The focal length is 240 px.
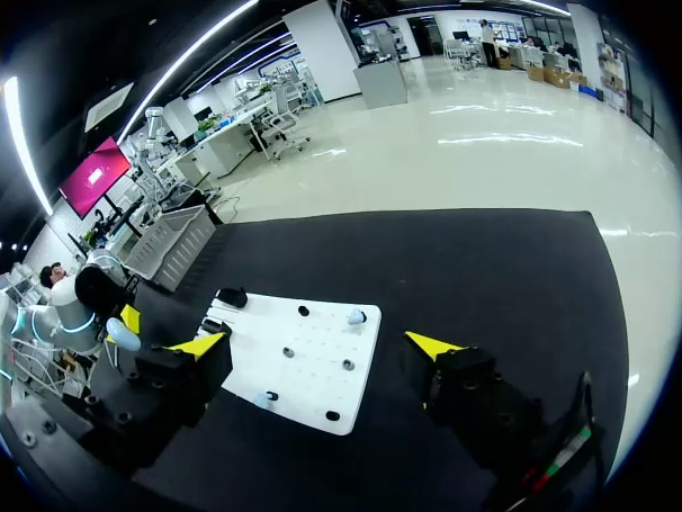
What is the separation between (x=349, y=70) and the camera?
3553 millimetres

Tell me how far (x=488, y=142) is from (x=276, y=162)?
2.52m

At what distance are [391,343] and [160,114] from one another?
290.4cm

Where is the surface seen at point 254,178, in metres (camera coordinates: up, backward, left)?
(0.988, -2.765, 1.078)

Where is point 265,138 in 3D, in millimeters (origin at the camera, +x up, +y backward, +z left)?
(1656, -2943, 1045)

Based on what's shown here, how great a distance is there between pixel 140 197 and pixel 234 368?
1.76 meters

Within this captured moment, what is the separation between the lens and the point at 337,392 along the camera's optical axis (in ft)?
0.76

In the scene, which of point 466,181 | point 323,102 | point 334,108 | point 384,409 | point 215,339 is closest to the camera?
point 215,339

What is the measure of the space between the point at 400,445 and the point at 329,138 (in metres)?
3.13

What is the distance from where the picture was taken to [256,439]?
21.2 centimetres

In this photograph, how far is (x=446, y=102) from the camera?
2640 millimetres

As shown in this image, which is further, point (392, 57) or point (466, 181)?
point (392, 57)

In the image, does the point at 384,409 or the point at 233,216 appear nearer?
the point at 384,409

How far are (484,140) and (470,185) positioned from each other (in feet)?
2.71

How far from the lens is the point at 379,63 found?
2.61 meters

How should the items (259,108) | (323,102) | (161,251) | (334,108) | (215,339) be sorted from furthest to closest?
(323,102)
(334,108)
(259,108)
(161,251)
(215,339)

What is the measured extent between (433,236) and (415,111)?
3.15 meters

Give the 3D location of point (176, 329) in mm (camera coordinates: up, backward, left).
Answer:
(-151, -381, 330)

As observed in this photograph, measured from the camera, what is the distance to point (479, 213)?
1.091ft

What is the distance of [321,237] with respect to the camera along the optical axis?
412mm

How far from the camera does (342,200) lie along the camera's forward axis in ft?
5.92

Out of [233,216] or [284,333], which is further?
[233,216]

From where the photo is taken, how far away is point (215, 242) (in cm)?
53.9
